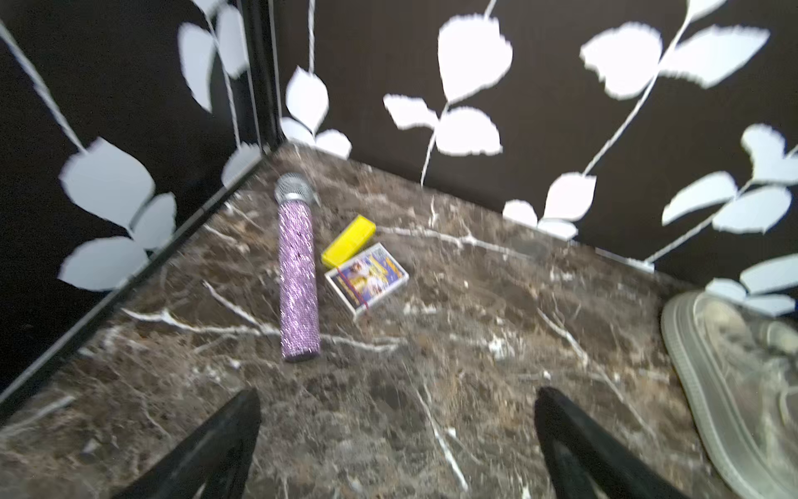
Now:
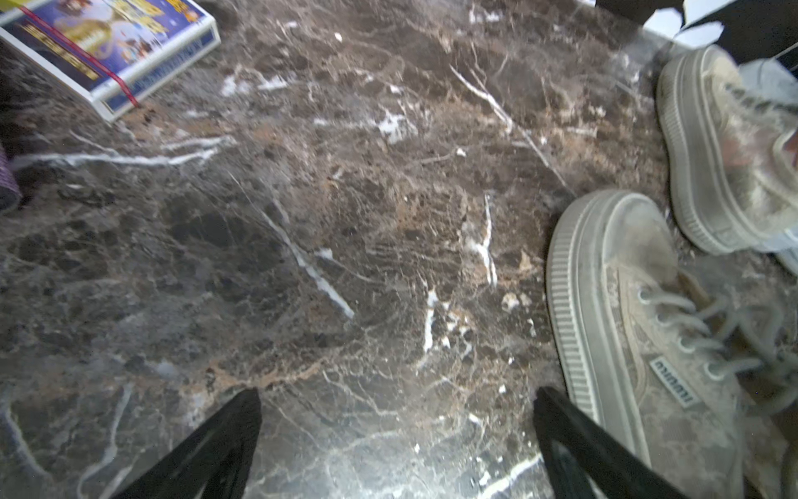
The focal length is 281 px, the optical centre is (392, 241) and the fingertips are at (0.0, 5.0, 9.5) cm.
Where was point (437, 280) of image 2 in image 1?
[530, 480]
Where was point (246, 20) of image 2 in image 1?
[419, 271]
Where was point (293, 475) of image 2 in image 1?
out of view
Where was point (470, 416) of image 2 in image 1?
out of view
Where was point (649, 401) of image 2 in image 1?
out of view
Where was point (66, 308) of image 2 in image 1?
[318, 425]
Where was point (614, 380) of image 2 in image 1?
out of view
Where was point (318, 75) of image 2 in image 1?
[453, 306]
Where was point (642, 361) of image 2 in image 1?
out of view
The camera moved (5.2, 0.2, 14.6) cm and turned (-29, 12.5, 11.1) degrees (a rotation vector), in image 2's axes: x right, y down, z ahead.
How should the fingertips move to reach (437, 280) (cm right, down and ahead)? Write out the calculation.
Same point in image 1: (530, 480)
Lens distortion: small
Without the rotation = (530, 480) rotated by (29, -12.5, -11.1) degrees = (460, 273)
Parallax in x = 460 - 437 = 23 px
Pixels from centre = 460 - 392 = 68 px
Depth = (focal length × move right - pixels from centre × move ahead) / parallax = (281 × 5.2 - 68 × 14.6) / 23 = (1461.2 - 992.8) / 23 = 468.4 / 23 = 20.4 cm
Right of the camera ≈ 3.3 cm
Down from the camera ≈ 2.6 cm
From the fingertips = (right, down, depth) - fingertips = (3.3, 2.6, 20.4) - (0.0, 5.0, 9.5) = (3.3, -2.4, 10.9) cm
Between the fingers? no
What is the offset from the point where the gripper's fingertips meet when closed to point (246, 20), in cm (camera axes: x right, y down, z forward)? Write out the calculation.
Same point in image 1: (419, 271)
Lens distortion: small, but non-square pixels can throw off triangulation
Estimated depth ≈ 21.0 cm
Right of the camera ≈ -10.9 cm
Down from the camera ≈ -15.5 cm
From the fingertips = (right, down, depth) - fingertips = (-10.9, -15.5, 21.0) - (0.0, 5.0, 9.5) = (-10.9, -20.5, 11.5) cm
Between the fingers? no
